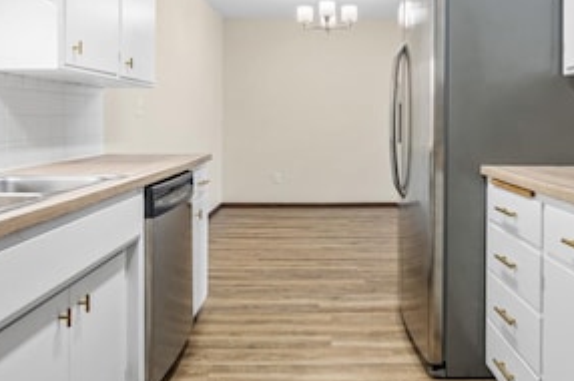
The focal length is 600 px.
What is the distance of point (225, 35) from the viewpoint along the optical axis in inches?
297

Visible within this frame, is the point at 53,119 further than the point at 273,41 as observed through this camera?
No

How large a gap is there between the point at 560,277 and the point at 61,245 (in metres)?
1.39

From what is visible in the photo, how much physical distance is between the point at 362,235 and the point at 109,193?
4131 mm

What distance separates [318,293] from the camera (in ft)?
12.8

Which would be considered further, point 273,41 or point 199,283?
point 273,41

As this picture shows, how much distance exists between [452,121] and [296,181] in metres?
5.29

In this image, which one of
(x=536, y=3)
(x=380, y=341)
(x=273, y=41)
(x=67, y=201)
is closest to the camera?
(x=67, y=201)

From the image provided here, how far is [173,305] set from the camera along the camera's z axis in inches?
105

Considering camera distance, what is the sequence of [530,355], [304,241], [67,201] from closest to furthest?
[67,201], [530,355], [304,241]

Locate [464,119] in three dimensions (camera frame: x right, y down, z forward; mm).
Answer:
(760, -308, 2495)

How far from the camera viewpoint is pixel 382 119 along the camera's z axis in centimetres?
757

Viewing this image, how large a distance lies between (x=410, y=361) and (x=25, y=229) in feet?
6.39

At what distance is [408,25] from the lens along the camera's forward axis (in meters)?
2.95

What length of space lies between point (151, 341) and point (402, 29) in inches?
76.9

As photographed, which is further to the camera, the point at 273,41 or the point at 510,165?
the point at 273,41

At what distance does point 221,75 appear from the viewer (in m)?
7.55

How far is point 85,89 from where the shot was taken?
315 cm

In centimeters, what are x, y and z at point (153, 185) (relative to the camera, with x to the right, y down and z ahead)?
(-52, -3, 241)

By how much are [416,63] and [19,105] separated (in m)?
1.77

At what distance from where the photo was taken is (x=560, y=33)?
7.97ft

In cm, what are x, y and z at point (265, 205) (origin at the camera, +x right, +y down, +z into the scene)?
(-25, 16, 778)

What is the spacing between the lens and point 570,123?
2477 millimetres
